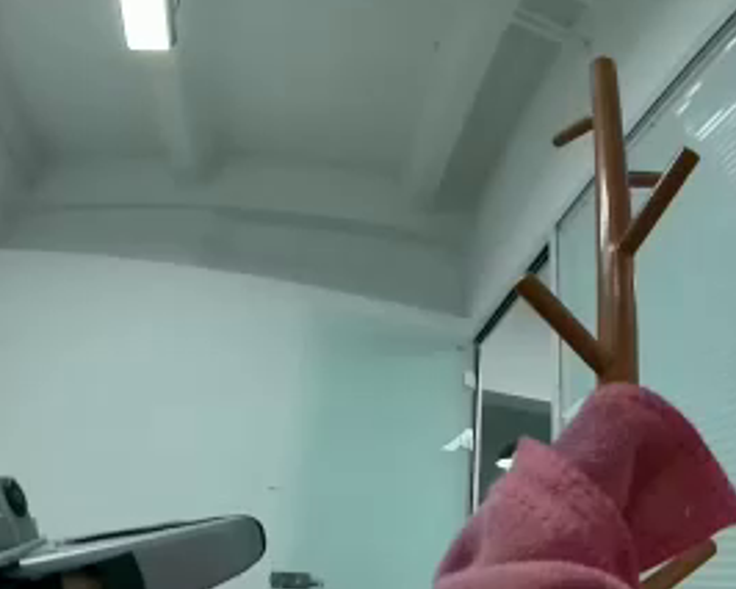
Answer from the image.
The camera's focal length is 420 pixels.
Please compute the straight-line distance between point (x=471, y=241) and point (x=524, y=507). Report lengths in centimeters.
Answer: 220.8 cm
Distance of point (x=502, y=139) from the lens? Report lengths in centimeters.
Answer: 216.6 cm
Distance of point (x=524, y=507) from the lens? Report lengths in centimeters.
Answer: 7.8 cm
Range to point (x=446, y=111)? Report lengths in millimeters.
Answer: 2085 mm
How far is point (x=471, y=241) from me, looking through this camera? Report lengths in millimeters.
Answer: 2206 mm
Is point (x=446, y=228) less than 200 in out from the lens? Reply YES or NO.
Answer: YES
